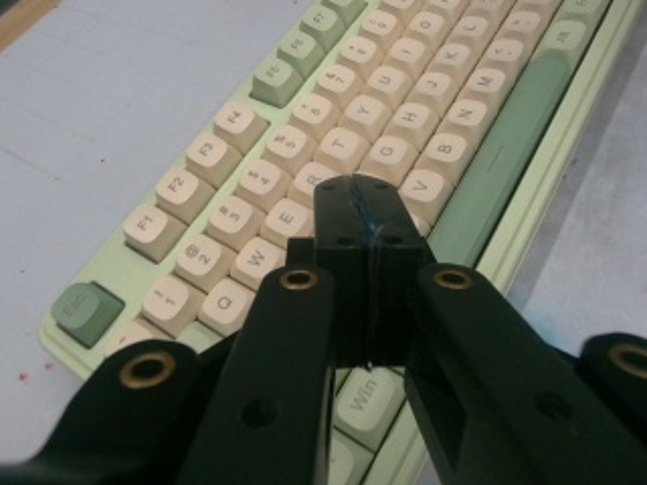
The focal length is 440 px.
Q1. Length of the straight line joining the surface at (524, 45) and the surface at (213, 43)? Roughly is fine. Tell me briefly.
A1. The straight-line distance between the surface at (524, 45) and the surface at (213, 43) is 7 in.

Q2. is the camera less than 20 in away from the surface at (231, 265)
Write 1 for yes and 0 for no.
A2. 1

Q3. What distance separates the surface at (275, 255) from the camera? Roughly is fine. Tell me briefly.
A3. The distance between the lens and the surface at (275, 255) is 6 in.

Q4. Estimate the distance that separates the keys @ (375, 130) and the surface at (641, 433). Roughly is fine. Tell me briefly.
A4. The surface at (641, 433) lies at a distance from the keys @ (375, 130) of about 6 in.

